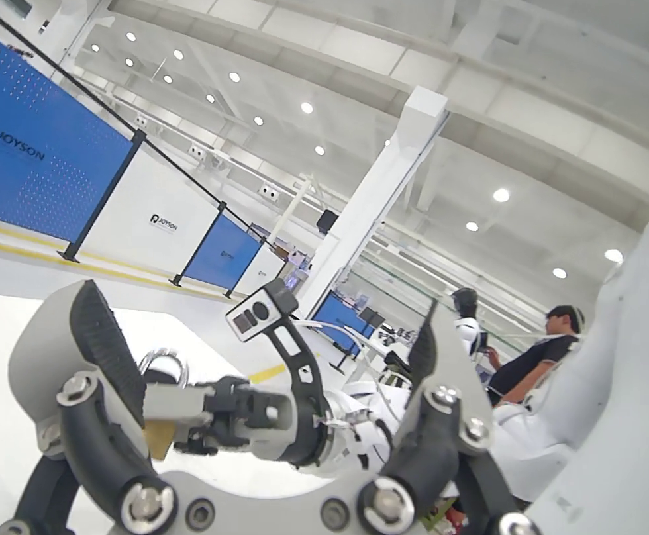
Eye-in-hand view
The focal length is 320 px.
the spot at <432, 471> vs the spot at <215, 130>, which is further away Answer: The spot at <215, 130>.
Please compute the straight-line distance between the spot at <432, 471> and the spot at <360, 514>. No need to be exact. Answer: About 22 mm.
From this vantage point, how far off is the spot at <463, 438>? No need to be exact. Answer: About 88 mm.
